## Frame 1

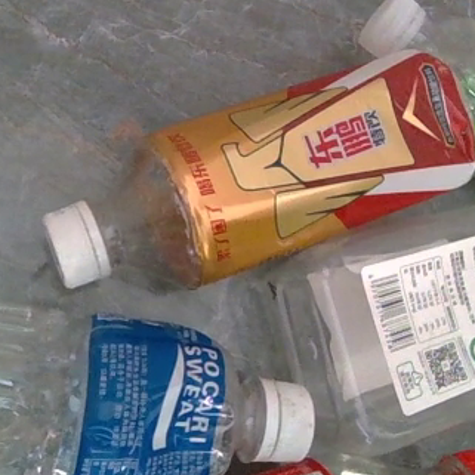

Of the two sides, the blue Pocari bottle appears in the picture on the left.
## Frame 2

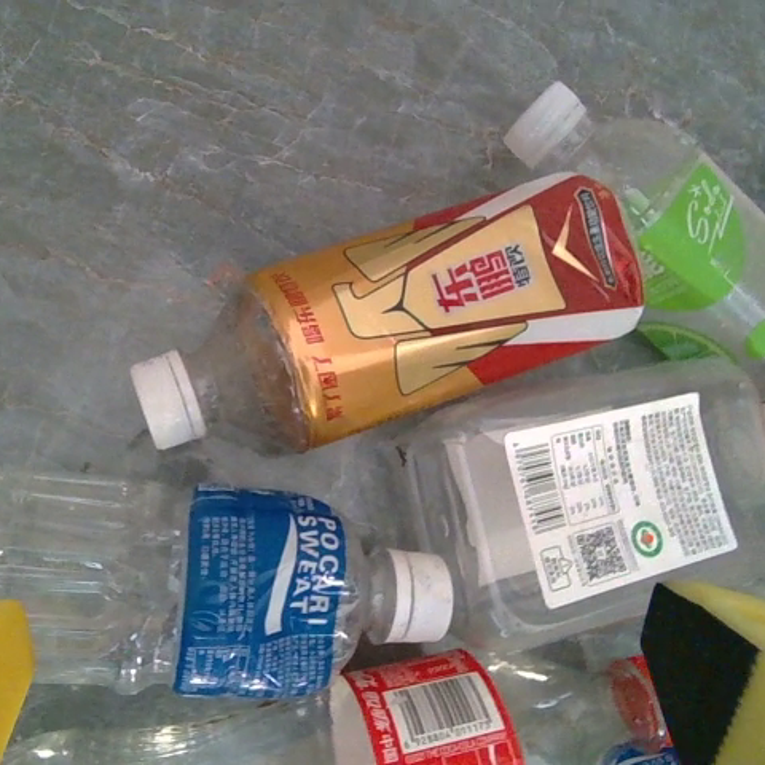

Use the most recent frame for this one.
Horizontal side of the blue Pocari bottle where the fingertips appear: right
